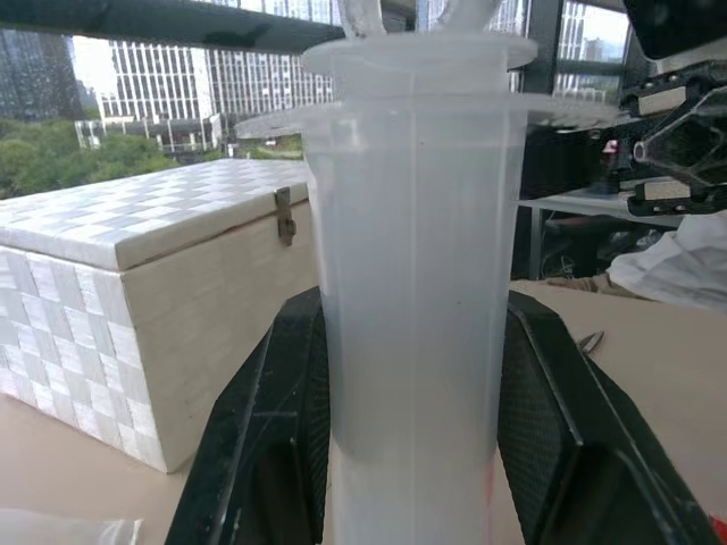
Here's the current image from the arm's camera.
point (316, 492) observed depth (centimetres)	6.7
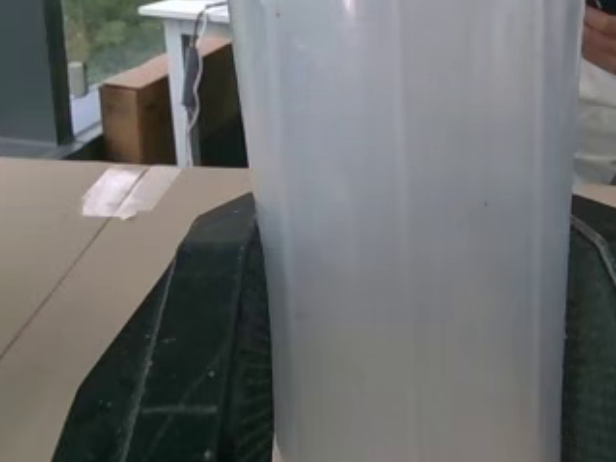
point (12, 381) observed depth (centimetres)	34.3
